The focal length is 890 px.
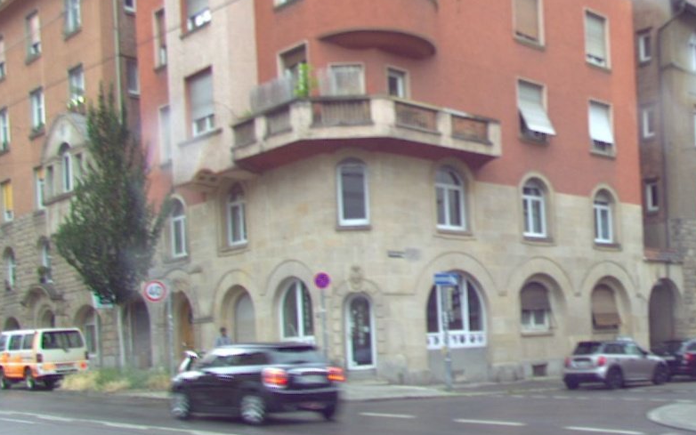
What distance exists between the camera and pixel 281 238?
28060 mm

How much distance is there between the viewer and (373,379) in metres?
15.2

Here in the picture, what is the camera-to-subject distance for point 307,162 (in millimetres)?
27115

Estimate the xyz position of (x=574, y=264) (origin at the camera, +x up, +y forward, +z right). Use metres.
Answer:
(-1.58, 31.76, 8.24)

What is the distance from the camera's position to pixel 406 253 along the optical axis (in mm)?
26697

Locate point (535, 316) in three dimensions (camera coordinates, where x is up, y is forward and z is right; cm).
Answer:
(-335, 3091, 664)

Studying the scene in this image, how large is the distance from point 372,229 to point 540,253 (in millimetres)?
7399

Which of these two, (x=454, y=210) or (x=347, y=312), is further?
(x=454, y=210)

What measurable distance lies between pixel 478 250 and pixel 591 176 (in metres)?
7.15

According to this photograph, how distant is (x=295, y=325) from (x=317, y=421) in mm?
14843

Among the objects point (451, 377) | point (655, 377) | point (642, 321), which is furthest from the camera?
point (642, 321)

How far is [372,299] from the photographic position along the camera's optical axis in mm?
25972

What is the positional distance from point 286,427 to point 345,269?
12.0 m

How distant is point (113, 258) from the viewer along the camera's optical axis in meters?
29.1

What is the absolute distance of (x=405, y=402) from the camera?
71.3ft

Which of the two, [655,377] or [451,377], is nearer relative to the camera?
[655,377]

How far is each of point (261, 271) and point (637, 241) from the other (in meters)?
15.3

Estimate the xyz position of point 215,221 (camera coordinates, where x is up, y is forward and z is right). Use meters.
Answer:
(-0.17, 31.04, -4.26)

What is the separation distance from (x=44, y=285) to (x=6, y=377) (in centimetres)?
1138

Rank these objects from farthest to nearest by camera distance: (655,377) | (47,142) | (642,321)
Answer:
(47,142) → (642,321) → (655,377)

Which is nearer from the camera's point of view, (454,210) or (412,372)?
(412,372)

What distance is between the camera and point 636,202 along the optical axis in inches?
1374

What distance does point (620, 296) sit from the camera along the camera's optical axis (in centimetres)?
3380
